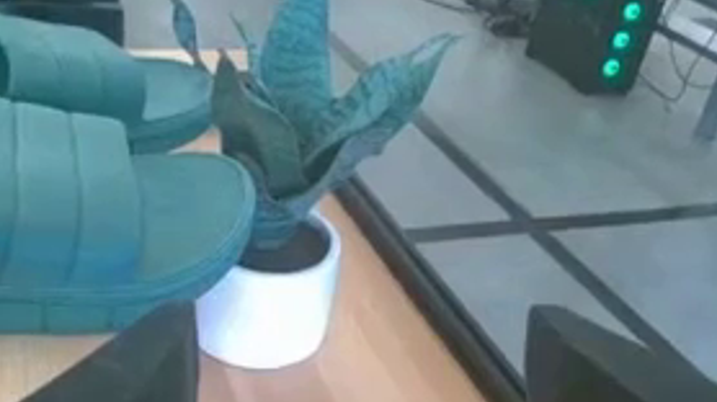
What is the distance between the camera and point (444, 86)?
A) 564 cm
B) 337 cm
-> B) 337 cm
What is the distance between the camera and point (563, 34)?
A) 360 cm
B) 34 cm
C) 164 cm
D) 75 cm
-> A) 360 cm
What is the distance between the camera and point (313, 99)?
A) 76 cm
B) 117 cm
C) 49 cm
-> C) 49 cm
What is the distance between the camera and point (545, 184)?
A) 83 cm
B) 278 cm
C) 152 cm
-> B) 278 cm
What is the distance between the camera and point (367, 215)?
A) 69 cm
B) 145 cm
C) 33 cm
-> A) 69 cm
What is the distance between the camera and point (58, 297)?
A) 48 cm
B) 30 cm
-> B) 30 cm
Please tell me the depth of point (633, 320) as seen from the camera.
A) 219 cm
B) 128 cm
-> A) 219 cm
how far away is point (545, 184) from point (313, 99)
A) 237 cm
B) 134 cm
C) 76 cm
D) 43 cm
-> A) 237 cm
